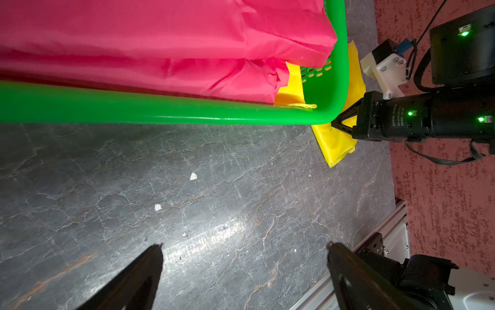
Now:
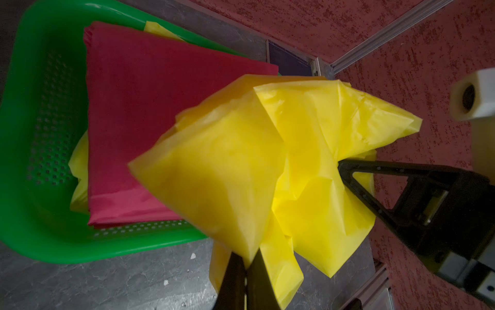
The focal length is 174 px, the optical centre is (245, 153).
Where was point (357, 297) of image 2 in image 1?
[378, 232]
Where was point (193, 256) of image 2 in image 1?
[194, 176]
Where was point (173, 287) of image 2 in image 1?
[170, 212]
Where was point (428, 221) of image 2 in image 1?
moved
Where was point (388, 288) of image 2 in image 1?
[405, 224]
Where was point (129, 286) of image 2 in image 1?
[102, 208]
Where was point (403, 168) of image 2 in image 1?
moved
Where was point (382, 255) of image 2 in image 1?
[403, 191]
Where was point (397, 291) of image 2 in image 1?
[415, 226]
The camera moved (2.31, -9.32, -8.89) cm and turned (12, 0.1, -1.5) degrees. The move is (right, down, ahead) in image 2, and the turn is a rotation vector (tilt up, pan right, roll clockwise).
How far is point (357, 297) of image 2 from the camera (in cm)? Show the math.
In image 1: (378, 232)
Lens distortion: small, but non-square pixels can throw off triangulation
Depth ≈ 49.5 cm
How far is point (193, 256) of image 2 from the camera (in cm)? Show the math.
In image 1: (194, 176)
Lens distortion: small, but non-square pixels can throw off triangulation
Depth ≈ 29.1 cm
